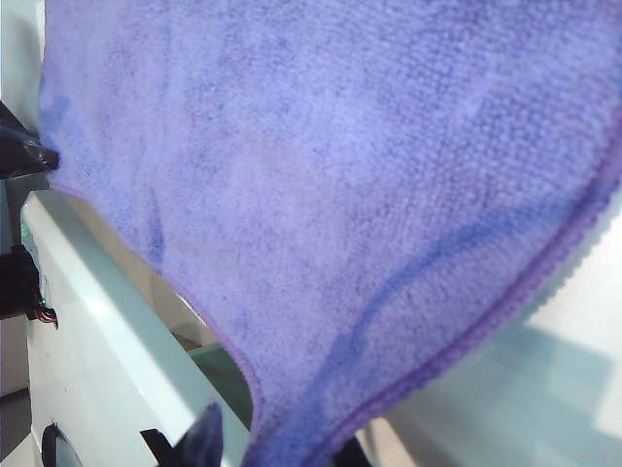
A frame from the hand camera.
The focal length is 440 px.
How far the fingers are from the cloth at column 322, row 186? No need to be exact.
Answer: about 0.05 m
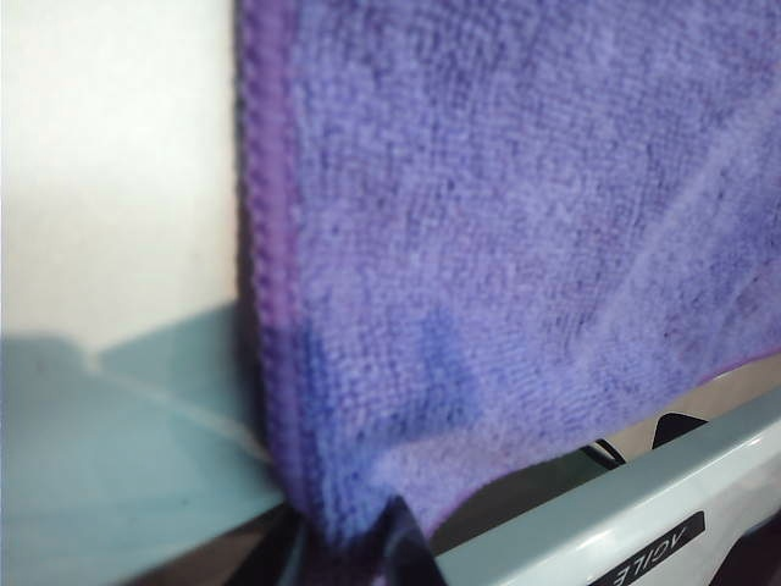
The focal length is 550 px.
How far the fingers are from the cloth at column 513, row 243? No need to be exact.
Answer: about 0.06 m
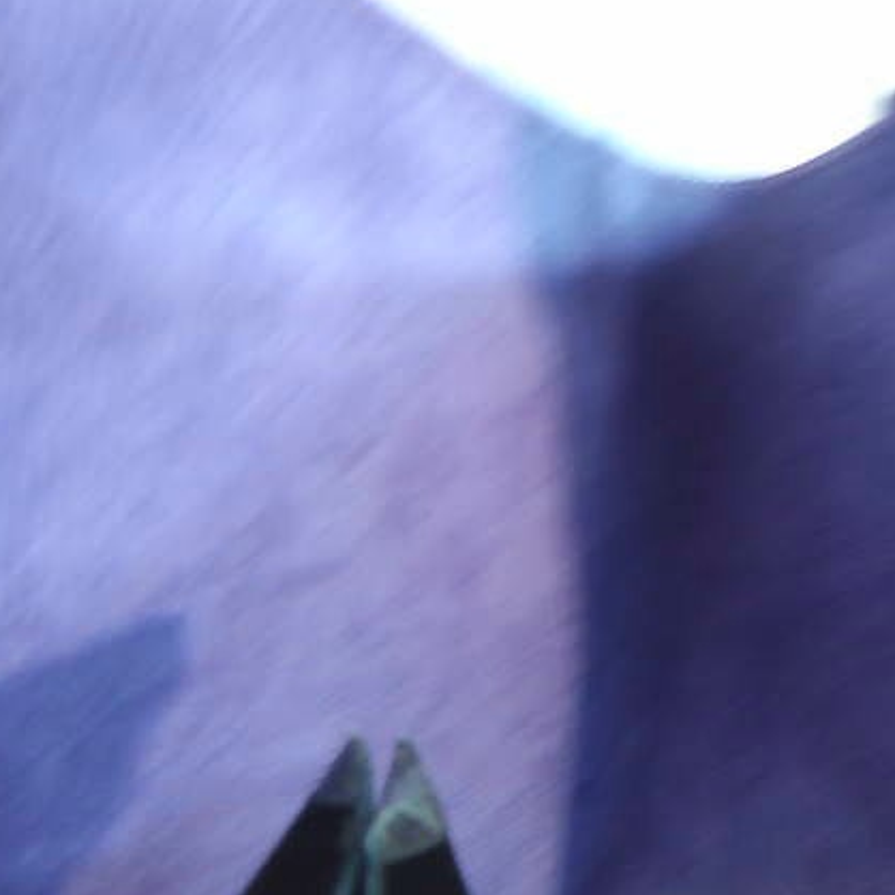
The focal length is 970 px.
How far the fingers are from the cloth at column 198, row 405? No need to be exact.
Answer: about 0.06 m
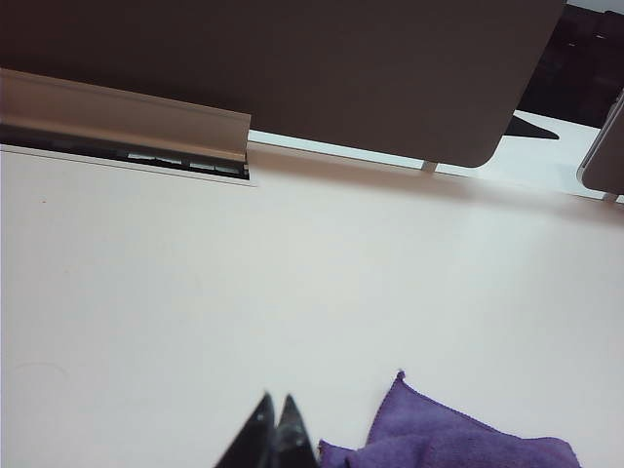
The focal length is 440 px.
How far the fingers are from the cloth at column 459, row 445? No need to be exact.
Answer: about 0.21 m
